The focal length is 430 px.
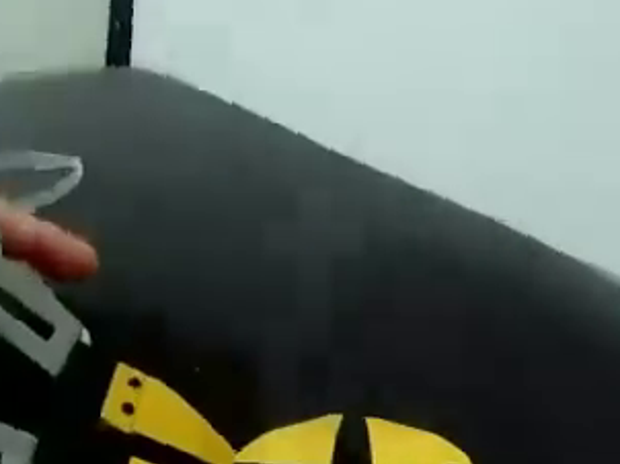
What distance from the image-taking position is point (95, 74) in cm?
66.2

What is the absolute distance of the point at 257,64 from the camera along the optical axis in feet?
1.565

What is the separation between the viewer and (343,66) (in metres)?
0.381

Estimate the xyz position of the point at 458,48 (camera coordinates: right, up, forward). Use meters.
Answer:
(0.109, 0.138, 0.291)

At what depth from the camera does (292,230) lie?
25.5 cm

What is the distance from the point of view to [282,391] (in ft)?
0.490

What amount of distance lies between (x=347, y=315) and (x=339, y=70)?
0.270 metres

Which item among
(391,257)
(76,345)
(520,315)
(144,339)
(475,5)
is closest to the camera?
(76,345)

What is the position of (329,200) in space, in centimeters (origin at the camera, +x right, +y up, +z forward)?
(1.3, 2.2, 30.1)

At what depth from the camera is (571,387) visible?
0.152 m

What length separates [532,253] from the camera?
0.852ft

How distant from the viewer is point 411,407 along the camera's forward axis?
145mm

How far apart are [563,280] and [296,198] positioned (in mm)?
183

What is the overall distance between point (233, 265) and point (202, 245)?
1.01 inches

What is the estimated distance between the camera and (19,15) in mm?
633

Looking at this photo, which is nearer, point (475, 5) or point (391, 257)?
point (391, 257)

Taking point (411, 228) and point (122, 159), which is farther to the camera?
point (122, 159)

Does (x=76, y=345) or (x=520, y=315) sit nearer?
(x=76, y=345)

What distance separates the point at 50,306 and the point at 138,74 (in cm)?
68.3

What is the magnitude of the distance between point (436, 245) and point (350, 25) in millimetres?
227

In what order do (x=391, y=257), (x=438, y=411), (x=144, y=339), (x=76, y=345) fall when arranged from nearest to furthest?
(x=76, y=345)
(x=438, y=411)
(x=144, y=339)
(x=391, y=257)

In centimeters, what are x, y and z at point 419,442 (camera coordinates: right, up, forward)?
(2.4, -4.9, 9.0)
